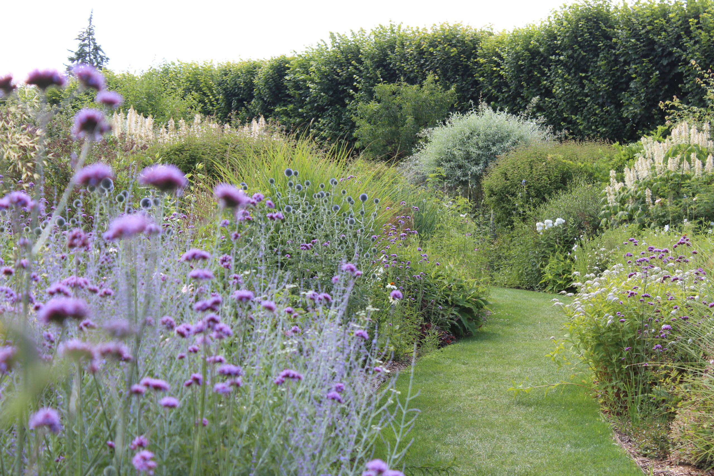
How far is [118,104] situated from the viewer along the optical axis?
1367 millimetres

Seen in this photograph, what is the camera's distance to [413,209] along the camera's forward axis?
24.6ft

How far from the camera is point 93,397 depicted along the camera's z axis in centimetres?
194

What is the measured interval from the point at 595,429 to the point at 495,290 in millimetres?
5307

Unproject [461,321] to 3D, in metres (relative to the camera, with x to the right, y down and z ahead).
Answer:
(1.19, 0.94, 6.21)

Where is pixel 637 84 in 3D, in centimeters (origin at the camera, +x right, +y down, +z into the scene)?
(660, -362, 1291)

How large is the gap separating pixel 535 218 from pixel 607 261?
3129mm

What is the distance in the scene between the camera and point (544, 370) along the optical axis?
16.1 feet

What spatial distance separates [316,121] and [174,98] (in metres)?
4.53

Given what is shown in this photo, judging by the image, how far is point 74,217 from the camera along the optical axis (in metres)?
3.89

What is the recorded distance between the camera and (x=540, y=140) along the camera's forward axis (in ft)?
42.1

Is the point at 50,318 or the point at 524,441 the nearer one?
the point at 50,318

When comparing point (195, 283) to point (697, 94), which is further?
point (697, 94)

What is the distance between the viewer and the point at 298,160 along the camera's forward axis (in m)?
5.43

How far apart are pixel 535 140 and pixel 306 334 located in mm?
11244

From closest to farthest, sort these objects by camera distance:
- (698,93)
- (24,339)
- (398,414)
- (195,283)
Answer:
(24,339) < (195,283) < (398,414) < (698,93)

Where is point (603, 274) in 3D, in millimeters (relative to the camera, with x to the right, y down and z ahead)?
(2194, 326, 4891)

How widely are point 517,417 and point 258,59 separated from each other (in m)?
18.3

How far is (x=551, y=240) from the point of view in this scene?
367 inches

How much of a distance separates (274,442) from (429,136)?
1260cm

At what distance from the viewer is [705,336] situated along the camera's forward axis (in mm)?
3240

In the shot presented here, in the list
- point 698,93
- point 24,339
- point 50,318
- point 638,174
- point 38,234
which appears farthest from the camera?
point 698,93
